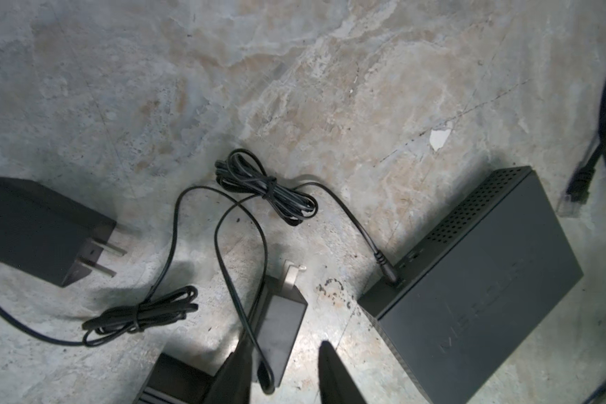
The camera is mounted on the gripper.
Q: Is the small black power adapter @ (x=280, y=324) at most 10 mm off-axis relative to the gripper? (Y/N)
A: N
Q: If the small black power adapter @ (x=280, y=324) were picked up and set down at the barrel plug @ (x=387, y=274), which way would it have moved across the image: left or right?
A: right
